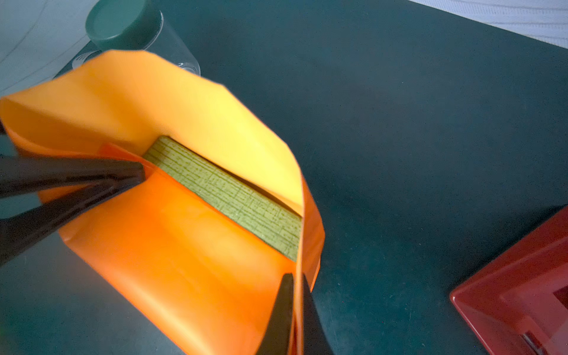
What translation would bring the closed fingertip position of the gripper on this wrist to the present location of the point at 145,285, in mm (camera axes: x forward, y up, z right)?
(18, -9, -82)

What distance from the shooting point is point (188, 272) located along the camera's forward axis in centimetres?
11.8

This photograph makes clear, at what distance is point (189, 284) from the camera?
4.52 inches

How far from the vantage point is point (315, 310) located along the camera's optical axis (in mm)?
64

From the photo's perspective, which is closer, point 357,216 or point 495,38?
point 357,216

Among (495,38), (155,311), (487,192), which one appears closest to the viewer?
(155,311)

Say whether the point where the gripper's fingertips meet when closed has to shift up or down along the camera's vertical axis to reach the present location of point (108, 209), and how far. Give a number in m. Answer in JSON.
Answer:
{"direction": "up", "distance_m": 0.029}

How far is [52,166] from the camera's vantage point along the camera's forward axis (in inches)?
3.71

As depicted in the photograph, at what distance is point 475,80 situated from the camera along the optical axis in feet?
0.869

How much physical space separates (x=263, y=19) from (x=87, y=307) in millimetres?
485

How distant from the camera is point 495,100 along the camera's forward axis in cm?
25.2

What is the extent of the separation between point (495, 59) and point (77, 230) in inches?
18.64

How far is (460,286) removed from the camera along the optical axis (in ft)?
0.628

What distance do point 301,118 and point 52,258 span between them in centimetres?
40.4

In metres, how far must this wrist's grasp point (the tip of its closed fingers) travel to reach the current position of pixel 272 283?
0.021

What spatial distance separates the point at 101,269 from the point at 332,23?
40.4 cm

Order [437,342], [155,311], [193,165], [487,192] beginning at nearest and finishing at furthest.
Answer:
[155,311]
[193,165]
[437,342]
[487,192]

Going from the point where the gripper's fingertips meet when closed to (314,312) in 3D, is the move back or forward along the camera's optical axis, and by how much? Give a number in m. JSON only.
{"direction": "back", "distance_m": 0.033}

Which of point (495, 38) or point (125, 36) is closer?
point (125, 36)

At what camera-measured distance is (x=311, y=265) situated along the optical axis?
11.1 cm

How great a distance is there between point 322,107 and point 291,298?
25.4cm

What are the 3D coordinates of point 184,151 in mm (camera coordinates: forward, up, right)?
(144, 15, -74)

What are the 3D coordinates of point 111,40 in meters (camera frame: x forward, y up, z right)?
(0.227, 0.142, -0.201)

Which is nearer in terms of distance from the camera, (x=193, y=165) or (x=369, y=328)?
(x=193, y=165)

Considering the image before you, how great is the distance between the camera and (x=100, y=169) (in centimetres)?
11.0

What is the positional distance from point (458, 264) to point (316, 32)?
0.355 metres

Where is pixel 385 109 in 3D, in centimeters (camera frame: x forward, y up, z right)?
(27.2, 8.2, 13.5)
